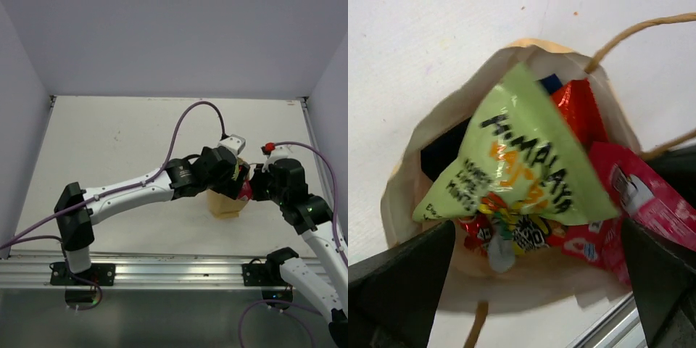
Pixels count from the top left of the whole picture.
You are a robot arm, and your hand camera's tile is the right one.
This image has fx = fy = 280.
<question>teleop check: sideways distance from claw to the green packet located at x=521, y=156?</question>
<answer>About 0.3 in left.</answer>
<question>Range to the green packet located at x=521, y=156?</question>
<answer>The green packet located at x=521, y=156 sits about 5.4 in away.</answer>
